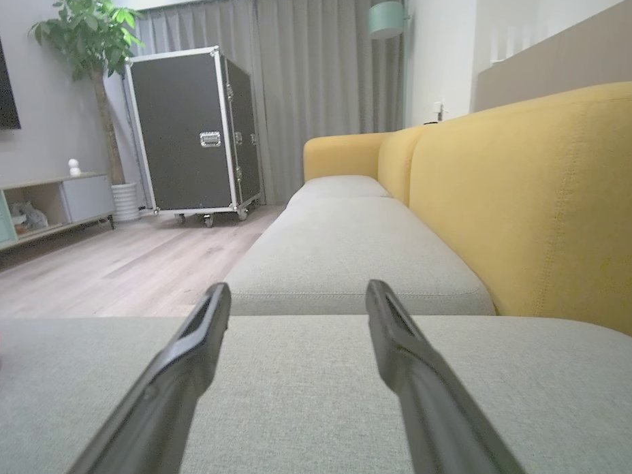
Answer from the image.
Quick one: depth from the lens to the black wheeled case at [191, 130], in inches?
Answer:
It's roughly 100.9 in from the lens.
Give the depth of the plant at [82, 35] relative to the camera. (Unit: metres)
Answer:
The camera is 2.639 m from the plant at [82, 35].
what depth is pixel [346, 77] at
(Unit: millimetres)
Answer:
That's 3477 mm.
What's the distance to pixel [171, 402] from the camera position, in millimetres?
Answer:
66 mm.
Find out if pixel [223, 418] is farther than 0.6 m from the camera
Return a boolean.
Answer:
false
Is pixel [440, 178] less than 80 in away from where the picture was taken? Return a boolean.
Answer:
true
